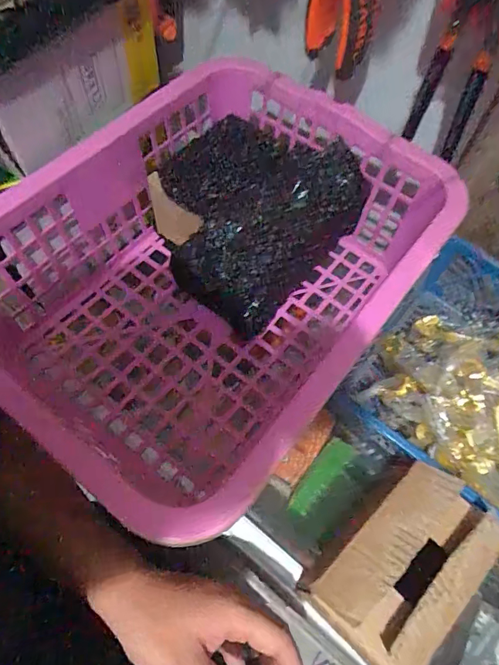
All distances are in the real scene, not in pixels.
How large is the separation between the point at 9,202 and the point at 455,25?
1.272ft

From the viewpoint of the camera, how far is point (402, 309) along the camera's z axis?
1.661 feet

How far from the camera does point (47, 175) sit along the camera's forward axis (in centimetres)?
40.2

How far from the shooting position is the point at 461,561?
29.7 cm

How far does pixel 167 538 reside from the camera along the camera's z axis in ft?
0.887

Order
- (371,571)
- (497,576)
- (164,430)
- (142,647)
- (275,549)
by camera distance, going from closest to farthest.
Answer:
(142,647)
(371,571)
(275,549)
(164,430)
(497,576)

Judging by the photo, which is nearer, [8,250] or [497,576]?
[8,250]

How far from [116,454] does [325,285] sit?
287 millimetres

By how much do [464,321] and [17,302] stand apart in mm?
465

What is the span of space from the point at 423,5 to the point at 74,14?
0.306 meters

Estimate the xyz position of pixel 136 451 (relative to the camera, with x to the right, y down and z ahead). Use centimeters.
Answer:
(-10.9, 11.5, 43.1)

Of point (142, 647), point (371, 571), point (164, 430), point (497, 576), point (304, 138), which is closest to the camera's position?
point (142, 647)

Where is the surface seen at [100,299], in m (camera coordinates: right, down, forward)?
(-0.166, -0.036, 0.501)

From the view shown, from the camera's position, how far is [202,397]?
1.477ft

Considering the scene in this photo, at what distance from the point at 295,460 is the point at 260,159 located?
0.379 metres

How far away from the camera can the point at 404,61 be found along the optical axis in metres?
0.468

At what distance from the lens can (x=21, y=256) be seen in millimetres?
413

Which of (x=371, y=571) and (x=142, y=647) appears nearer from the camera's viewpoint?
(x=142, y=647)

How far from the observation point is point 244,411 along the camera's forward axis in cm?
44.2

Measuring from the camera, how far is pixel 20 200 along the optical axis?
1.279 ft

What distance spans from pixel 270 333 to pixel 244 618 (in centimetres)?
27.5

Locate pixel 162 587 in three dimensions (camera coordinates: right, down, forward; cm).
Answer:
(-5.5, 16.3, 28.2)

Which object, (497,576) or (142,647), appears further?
(497,576)
